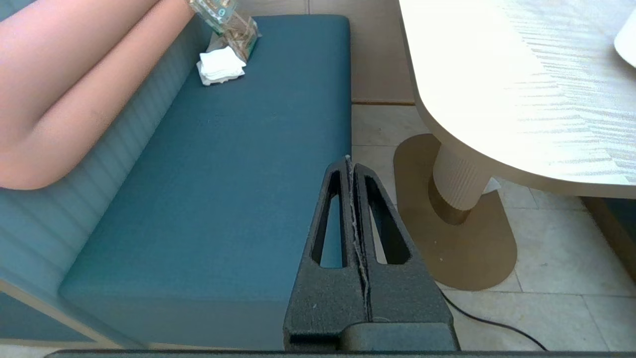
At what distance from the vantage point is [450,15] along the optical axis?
601mm

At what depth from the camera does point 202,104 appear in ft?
3.18

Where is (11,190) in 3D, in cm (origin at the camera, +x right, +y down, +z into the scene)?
(-51.0, 1.5, 51.9)

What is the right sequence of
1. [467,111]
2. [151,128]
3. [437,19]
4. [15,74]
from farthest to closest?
[151,128]
[437,19]
[15,74]
[467,111]

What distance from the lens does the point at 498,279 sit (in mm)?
1072

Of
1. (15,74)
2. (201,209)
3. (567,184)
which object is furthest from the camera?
(201,209)

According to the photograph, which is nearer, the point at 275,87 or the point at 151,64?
the point at 151,64

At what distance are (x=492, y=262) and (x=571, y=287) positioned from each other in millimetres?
259

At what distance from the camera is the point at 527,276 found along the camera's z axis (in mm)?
1094

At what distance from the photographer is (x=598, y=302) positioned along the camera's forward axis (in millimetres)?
1032

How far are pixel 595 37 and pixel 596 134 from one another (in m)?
0.27

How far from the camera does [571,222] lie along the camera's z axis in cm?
123.0

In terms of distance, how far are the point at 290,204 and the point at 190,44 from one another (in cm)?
74.2

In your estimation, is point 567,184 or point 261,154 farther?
point 261,154

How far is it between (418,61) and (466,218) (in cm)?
86.3

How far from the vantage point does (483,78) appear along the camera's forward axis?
45.8 cm

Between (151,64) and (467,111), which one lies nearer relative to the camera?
(467,111)

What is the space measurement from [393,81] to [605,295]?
124.7cm

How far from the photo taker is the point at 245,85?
102.8 cm

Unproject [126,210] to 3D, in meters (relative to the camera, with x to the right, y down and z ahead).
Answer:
(-0.437, 0.063, 0.712)

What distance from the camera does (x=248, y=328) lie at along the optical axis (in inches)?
27.11

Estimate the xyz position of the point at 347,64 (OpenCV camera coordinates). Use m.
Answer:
(0.095, -0.417, 1.136)

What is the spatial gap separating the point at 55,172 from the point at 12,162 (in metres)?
0.07
